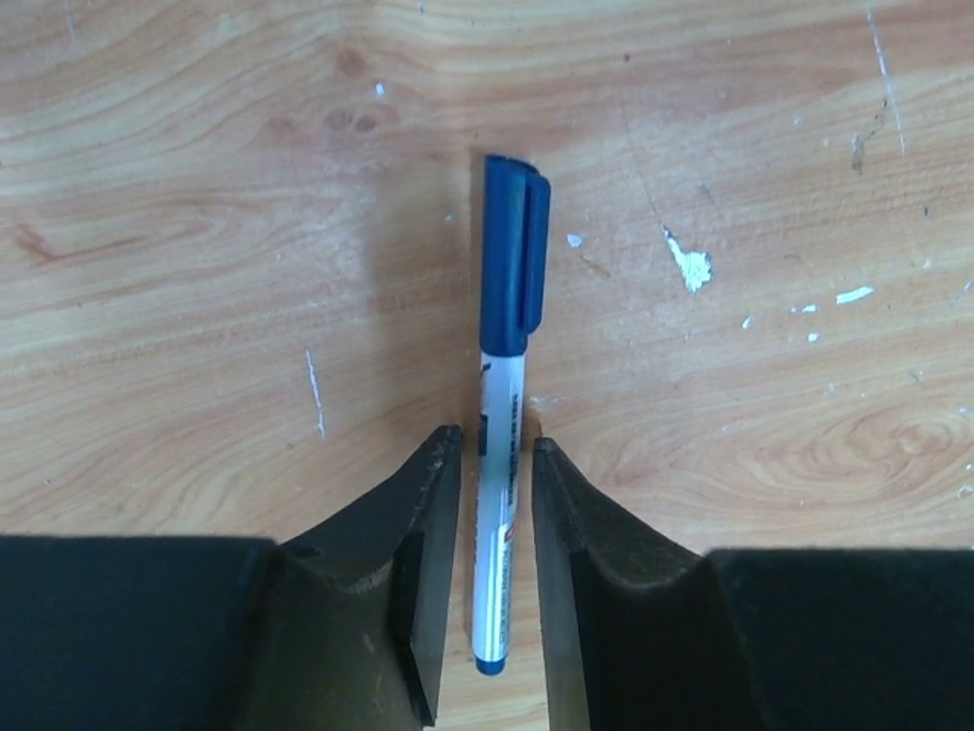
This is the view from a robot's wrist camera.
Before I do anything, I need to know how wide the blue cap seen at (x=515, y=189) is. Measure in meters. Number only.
0.013
